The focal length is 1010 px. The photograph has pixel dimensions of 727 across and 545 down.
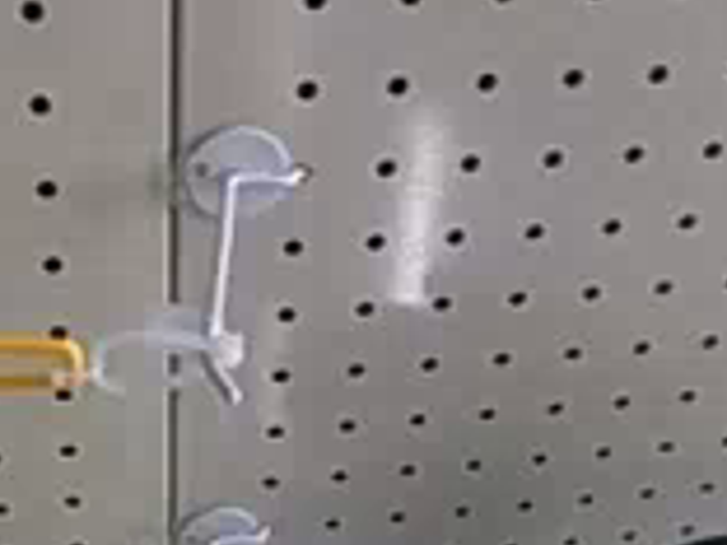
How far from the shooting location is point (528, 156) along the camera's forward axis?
1.161 ft

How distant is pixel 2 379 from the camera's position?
0.243 metres

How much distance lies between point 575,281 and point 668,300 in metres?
0.042

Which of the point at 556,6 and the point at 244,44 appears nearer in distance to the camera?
the point at 244,44

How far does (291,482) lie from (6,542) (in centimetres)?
12.0

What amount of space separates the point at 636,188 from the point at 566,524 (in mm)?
177

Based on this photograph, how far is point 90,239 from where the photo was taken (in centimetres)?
32.4

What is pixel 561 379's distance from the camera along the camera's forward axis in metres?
0.423

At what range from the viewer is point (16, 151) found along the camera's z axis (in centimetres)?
29.8

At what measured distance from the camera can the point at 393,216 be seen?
35.3 centimetres

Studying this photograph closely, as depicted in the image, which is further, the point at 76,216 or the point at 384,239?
the point at 384,239

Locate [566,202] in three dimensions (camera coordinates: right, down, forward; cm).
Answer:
(6.8, -2.4, 37.1)

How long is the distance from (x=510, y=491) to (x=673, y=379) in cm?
8.1

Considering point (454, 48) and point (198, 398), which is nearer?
point (454, 48)

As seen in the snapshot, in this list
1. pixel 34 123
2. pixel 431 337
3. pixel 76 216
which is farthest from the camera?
pixel 431 337

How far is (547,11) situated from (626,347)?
5.97 inches

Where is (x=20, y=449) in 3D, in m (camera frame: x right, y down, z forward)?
(-0.130, 0.068, 0.366)

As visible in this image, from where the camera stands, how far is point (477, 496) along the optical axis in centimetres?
45.1

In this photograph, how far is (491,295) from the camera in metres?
0.386

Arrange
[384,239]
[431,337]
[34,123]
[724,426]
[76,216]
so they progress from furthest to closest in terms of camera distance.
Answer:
[724,426], [431,337], [384,239], [76,216], [34,123]

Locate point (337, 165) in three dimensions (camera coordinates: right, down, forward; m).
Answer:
(-0.010, -0.035, 0.335)

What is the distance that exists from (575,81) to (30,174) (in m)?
0.177

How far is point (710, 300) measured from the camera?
16.44 inches
